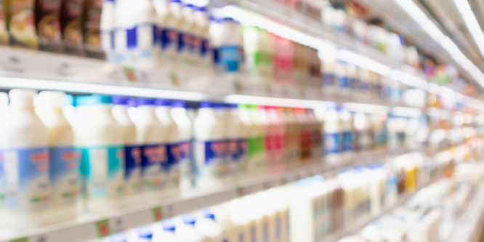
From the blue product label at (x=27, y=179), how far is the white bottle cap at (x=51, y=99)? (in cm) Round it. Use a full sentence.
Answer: Taking depth into account, the blue product label at (x=27, y=179) and the white bottle cap at (x=51, y=99) are 15 centimeters apart.
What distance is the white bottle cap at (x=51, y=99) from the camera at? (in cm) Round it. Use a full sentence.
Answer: From the lens, the white bottle cap at (x=51, y=99) is about 104 centimeters away.
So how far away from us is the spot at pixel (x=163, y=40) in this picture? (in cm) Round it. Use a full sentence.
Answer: The camera is separated from the spot at pixel (x=163, y=40) by 132 centimeters.
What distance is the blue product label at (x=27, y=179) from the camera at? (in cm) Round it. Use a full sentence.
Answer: Looking through the camera, the blue product label at (x=27, y=179) is about 99 centimeters away.
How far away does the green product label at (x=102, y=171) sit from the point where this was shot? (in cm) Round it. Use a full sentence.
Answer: The green product label at (x=102, y=171) appears at a camera distance of 113 centimeters.
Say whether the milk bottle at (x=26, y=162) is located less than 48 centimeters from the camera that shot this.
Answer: no
